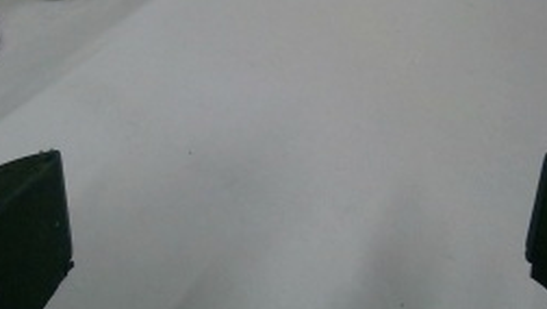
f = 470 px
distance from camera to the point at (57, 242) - 7.7 cm
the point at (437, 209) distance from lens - 16.3 cm
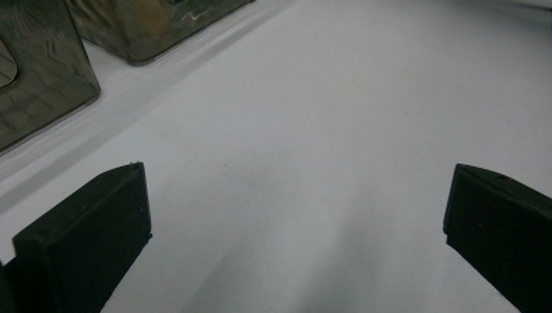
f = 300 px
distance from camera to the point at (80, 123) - 17.2 cm
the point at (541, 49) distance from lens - 28.8 cm
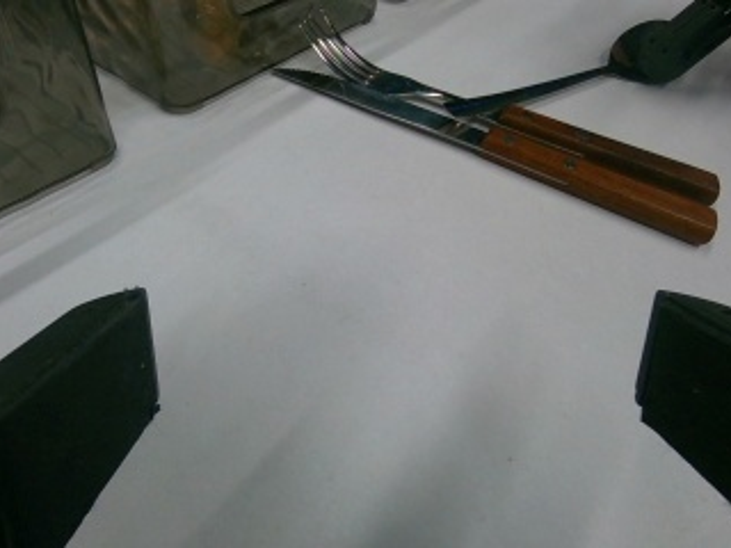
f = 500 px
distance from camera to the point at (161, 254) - 16.8 cm
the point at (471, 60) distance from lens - 28.2 cm
